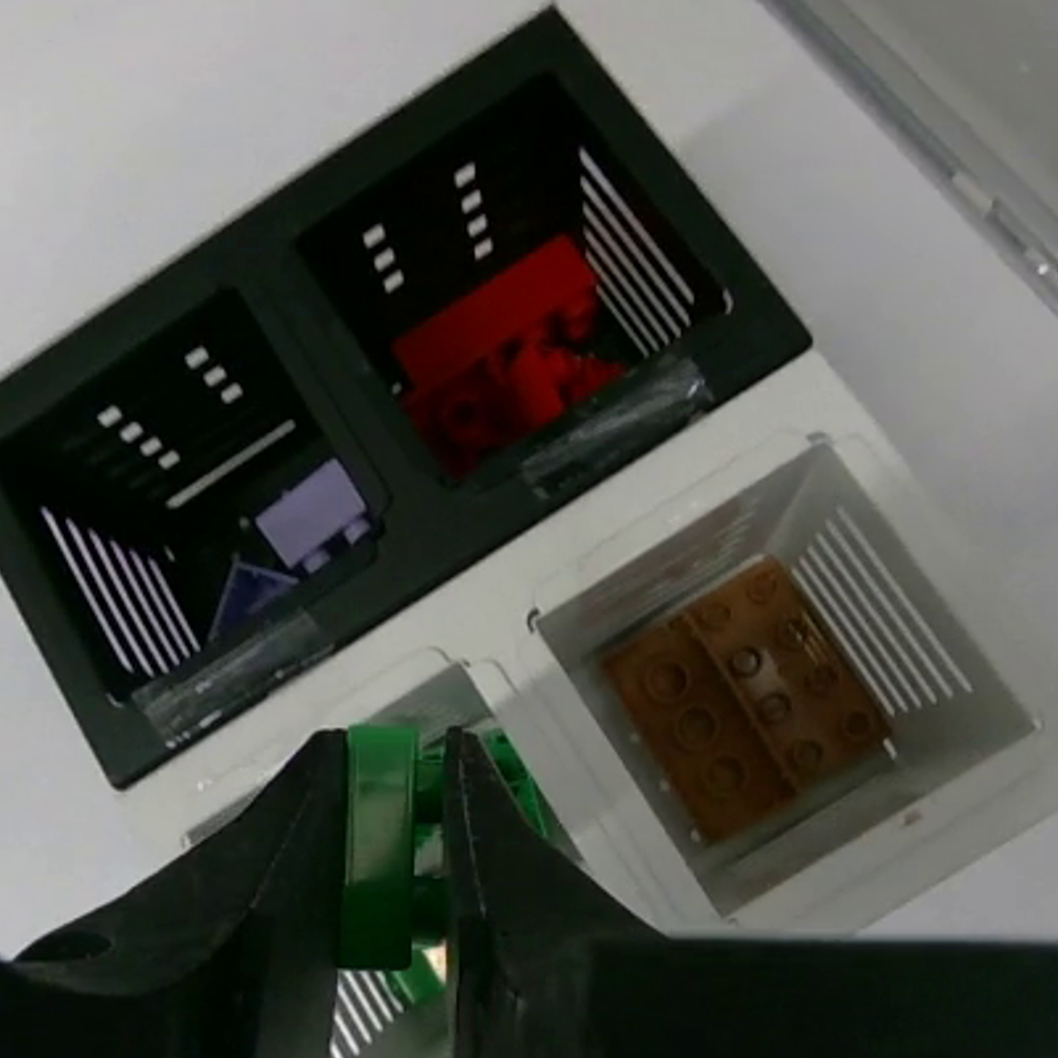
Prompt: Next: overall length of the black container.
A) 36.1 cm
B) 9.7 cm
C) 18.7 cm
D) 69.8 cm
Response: C

